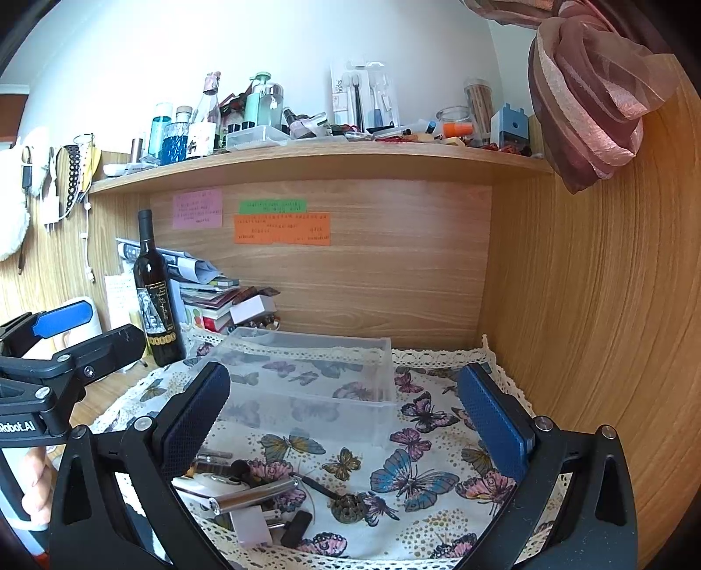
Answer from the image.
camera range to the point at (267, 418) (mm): 293
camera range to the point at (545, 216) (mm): 270
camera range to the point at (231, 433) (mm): 286
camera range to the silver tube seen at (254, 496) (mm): 177
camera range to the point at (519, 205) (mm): 338
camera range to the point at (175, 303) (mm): 440
